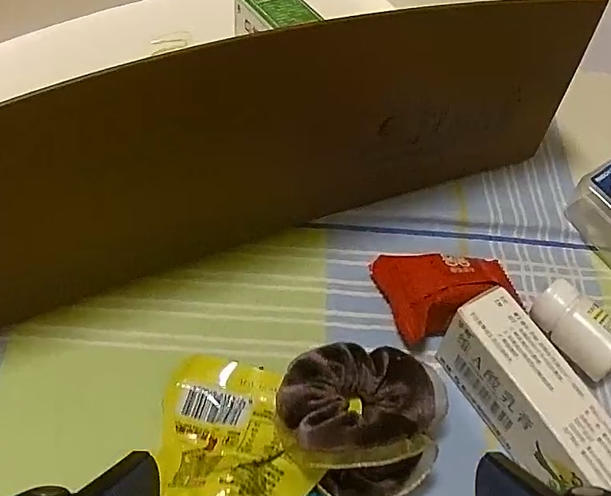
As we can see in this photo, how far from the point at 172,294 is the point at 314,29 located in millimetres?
139

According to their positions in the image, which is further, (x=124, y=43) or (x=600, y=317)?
(x=124, y=43)

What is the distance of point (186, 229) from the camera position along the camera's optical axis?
26.0 centimetres

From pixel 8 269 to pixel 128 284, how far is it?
0.063 meters

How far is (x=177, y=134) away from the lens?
213 mm

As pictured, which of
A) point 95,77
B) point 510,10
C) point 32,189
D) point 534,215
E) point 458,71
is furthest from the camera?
point 534,215

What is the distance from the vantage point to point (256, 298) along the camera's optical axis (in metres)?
0.274

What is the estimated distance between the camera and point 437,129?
0.916ft

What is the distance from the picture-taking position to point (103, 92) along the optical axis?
0.596ft

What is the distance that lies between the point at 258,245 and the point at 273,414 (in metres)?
0.099

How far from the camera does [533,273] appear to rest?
29.3 cm

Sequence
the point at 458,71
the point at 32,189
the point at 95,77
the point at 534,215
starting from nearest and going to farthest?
the point at 95,77 → the point at 32,189 → the point at 458,71 → the point at 534,215

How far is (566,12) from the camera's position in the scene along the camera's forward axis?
24.2 centimetres

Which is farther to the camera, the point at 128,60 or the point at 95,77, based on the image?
the point at 128,60

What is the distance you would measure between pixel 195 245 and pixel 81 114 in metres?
0.101

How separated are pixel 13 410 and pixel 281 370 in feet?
0.397

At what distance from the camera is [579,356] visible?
0.819 ft

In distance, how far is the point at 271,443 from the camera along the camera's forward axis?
8.19 inches

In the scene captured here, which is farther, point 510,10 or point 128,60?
point 128,60

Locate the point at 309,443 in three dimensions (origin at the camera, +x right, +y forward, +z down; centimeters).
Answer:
(0.1, 18.9, 6.5)

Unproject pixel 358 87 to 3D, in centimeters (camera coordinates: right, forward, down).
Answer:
(2.1, 23.3, -6.5)

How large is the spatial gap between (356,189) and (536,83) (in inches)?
4.29

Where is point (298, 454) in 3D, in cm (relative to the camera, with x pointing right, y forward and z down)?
(-0.3, 19.6, 7.1)
